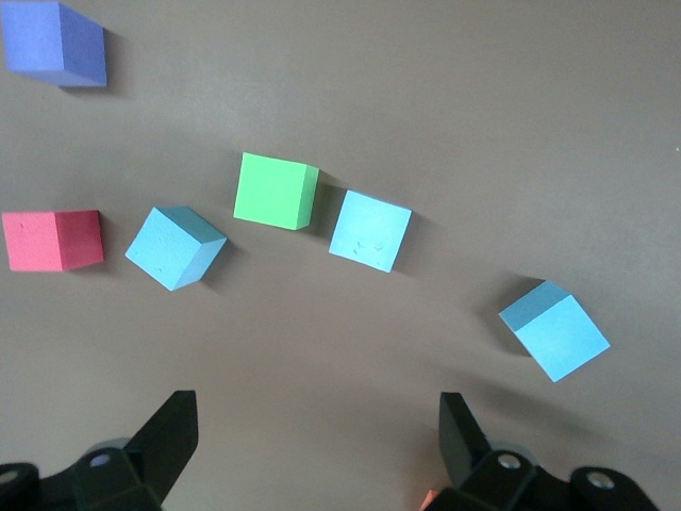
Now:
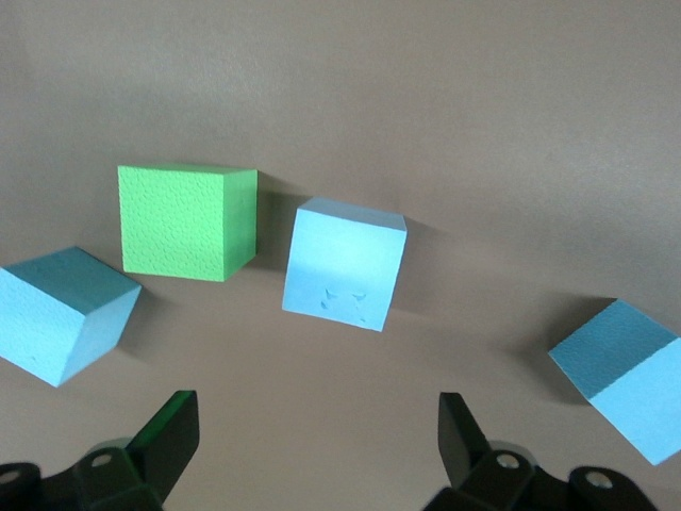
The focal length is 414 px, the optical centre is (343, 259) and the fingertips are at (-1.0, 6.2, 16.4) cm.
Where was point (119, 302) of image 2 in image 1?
[215, 244]
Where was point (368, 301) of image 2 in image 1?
[383, 252]
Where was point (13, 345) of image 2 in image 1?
[149, 259]
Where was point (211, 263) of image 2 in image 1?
[290, 217]
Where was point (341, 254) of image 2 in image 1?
[370, 220]
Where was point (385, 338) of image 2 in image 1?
[390, 286]
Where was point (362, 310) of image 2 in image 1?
[378, 257]
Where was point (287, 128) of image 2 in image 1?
[342, 144]
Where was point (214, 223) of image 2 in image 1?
[296, 192]
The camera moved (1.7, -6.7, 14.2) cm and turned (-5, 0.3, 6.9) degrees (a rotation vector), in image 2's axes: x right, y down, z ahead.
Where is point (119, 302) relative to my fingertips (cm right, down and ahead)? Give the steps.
In image 1: (215, 244)
Lens distortion: small
With the camera's turn undone = (215, 244) rotated by (5, -0.3, -6.9) degrees = (209, 223)
Shift in x = 209 - 119 = 90 px
Pixels from centre = 209 - 343 = -134 px
Depth = (focal length × move right - pixels from centre × move ahead) / shift = (414 × 1.7 - (-134) × 14.2) / 90 = (703.8 - (-1902.8)) / 90 = 2606.6 / 90 = 29.0 cm
Right of the camera ≈ -15.9 cm
Down from the camera ≈ 3.0 cm
Offset = (right, down, depth) - fingertips = (-15.9, 3.0, 29.0) - (-1.0, 6.2, 16.4) = (-14.9, -3.2, 12.6) cm
Between the fingers? no
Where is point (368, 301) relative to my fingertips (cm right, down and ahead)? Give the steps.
In image 1: (383, 252)
Lens distortion: small
With the camera's turn undone = (383, 252) rotated by (5, -0.3, -6.9) degrees = (378, 211)
Shift in y = 211 - 301 = -90 px
Pixels from centre = 211 - 259 = -48 px
Depth = (focal length × move down - pixels from centre × move ahead) / shift = (414 × (-6.7) - (-48) × 14.2) / (-90) = (-2773.8 - (-681.6)) / (-90) = -2092.2 / (-90) = 23.2 cm
Right of the camera = (x - centre x) × depth / focal length = (368 - 343) × 23.2 / 414 = 1.4 cm
Down from the camera = (y - centre y) × depth / focal length = (301 - 259) × 23.2 / 414 = 2.4 cm
Offset = (right, down, depth) - fingertips = (1.4, 2.4, 23.2) - (-1.0, 6.2, 16.4) = (2.4, -3.8, 6.8) cm
Between the fingers? no
